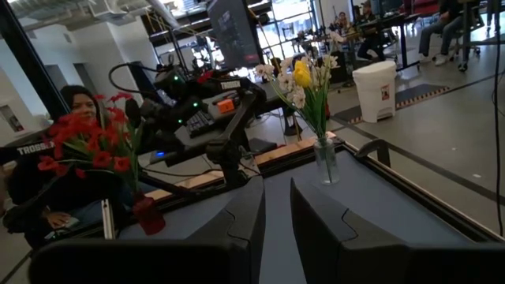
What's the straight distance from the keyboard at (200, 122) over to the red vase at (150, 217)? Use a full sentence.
The 3D distance between the keyboard at (200, 122) and the red vase at (150, 217) comes to 2.1 ft.
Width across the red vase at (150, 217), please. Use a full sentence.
The width across the red vase at (150, 217) works out to 0.2 ft.
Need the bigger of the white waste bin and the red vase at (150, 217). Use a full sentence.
Between the white waste bin and the red vase at (150, 217), the physically larger object is the white waste bin.
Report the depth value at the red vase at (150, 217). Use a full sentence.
The red vase at (150, 217) sits 2.3 ft from the camera.
